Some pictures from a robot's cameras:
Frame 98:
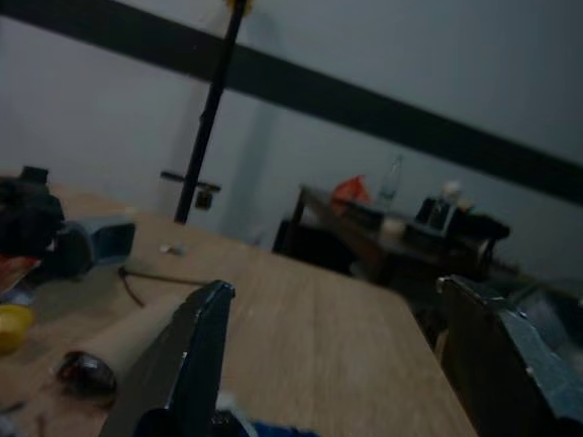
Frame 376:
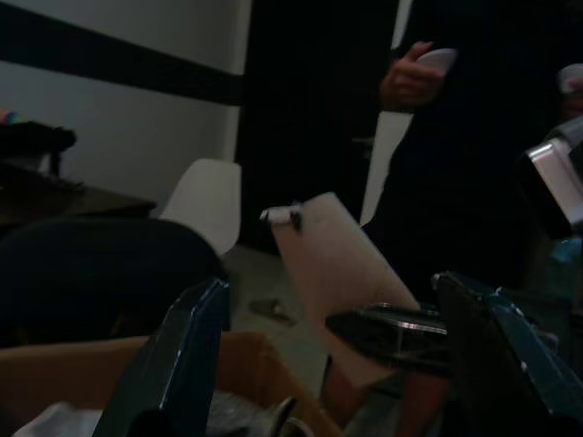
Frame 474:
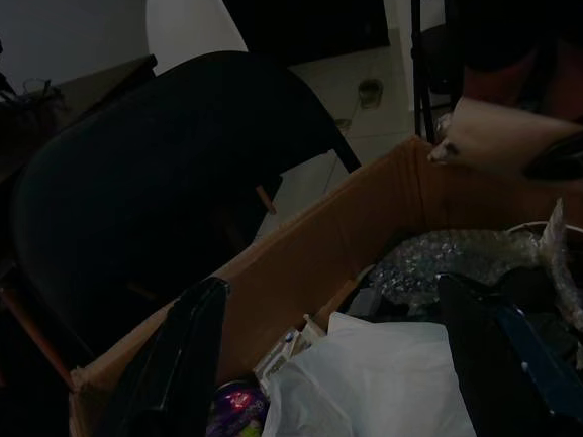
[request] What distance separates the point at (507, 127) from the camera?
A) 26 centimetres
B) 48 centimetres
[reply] A) 26 centimetres
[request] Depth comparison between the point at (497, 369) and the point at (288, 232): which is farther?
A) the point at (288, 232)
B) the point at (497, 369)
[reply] A) the point at (288, 232)
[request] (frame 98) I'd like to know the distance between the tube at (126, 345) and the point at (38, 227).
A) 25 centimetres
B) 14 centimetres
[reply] B) 14 centimetres
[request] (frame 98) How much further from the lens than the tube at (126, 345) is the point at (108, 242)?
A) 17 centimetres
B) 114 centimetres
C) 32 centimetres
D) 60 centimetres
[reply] A) 17 centimetres
